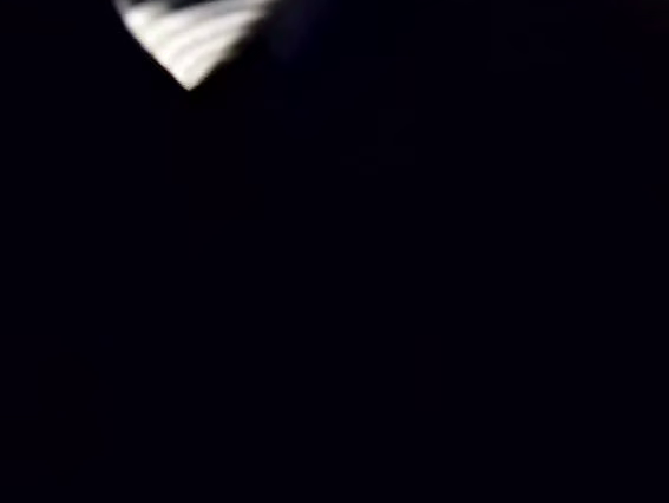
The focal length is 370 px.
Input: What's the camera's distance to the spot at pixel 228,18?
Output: 2.9 inches.
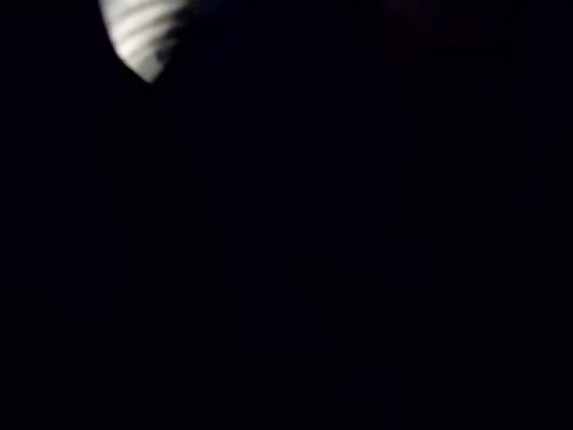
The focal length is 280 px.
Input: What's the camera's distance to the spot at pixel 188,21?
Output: 2.4 inches.
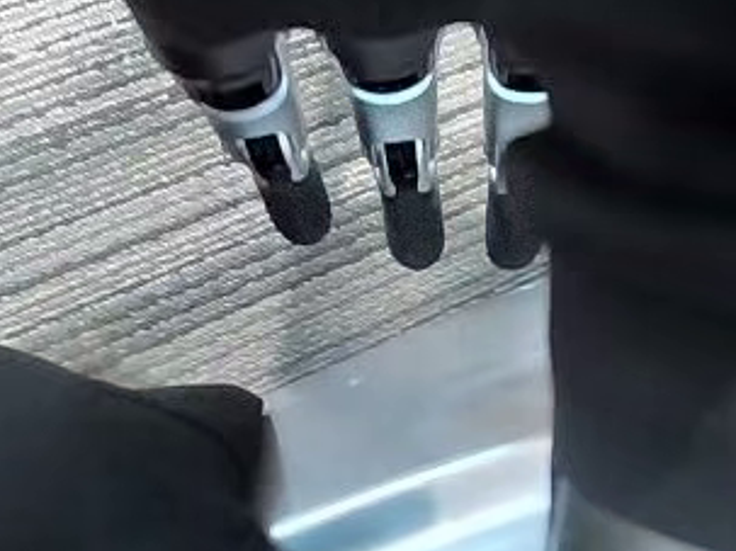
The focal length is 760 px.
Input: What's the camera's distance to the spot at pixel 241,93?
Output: 5.3 inches.
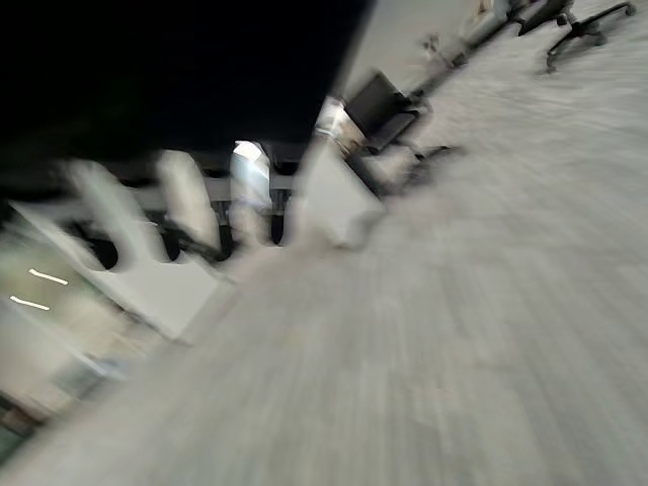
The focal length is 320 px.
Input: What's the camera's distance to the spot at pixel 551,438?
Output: 6.6 inches.
